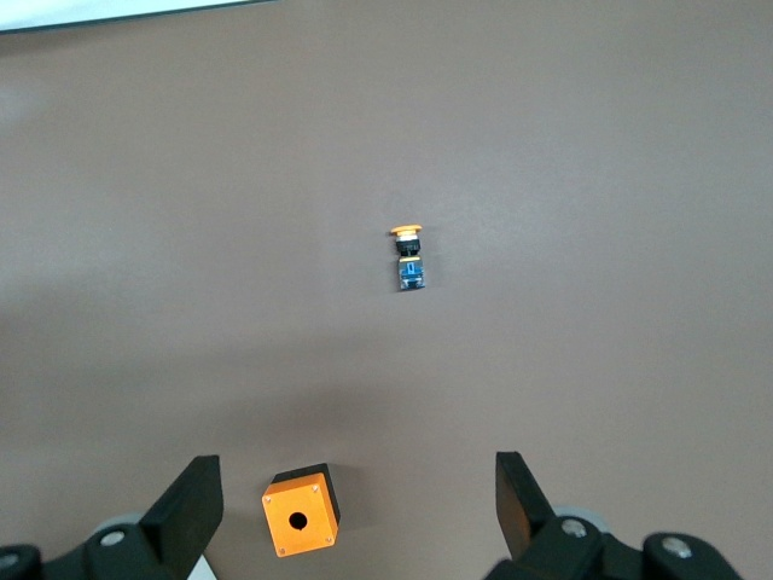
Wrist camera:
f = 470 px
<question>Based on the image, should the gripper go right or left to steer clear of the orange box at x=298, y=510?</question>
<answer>Right</answer>
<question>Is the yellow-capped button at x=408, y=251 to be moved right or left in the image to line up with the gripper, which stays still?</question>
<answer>Left</answer>
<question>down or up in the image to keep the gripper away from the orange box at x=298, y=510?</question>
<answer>Up</answer>
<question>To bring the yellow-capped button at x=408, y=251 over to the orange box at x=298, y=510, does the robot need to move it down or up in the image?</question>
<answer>Down</answer>
